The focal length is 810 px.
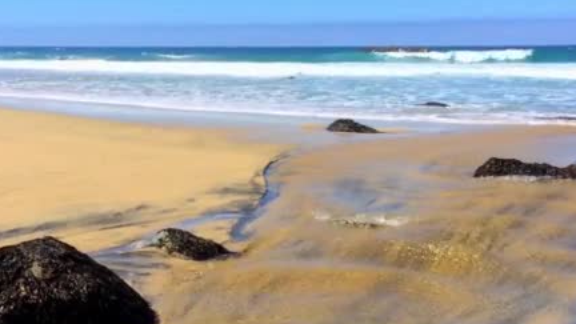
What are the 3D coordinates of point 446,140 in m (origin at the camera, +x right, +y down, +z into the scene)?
(2.31, -0.31, 12.07)

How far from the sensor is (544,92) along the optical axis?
24.9 m

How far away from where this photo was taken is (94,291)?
3.99m

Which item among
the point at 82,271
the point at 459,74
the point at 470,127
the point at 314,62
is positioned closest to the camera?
the point at 82,271

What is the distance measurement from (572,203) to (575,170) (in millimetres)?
1676

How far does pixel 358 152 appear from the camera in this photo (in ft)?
35.1

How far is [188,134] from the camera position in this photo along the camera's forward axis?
42.2 ft

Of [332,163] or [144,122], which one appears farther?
[144,122]

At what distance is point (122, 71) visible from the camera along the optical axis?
42.3m

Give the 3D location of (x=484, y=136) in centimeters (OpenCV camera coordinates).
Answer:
(305, -39, 1280)

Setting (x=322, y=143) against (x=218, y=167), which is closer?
(x=218, y=167)

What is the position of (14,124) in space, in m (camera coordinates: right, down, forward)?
(-4.70, -0.64, 13.78)

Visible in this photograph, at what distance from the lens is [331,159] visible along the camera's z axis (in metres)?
10.1

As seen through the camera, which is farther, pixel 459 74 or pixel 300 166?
pixel 459 74

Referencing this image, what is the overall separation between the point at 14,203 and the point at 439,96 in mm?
17343

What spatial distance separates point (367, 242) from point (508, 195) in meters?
2.11

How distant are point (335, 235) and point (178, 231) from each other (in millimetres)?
1206

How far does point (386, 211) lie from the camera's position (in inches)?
271

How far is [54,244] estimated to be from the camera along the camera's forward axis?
4.19m

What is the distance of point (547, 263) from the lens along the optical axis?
546 cm

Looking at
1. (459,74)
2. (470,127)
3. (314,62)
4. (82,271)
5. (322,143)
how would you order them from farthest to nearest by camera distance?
(314,62) > (459,74) > (470,127) > (322,143) > (82,271)

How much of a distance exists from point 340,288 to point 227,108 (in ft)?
45.9

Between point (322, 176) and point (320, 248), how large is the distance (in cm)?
309
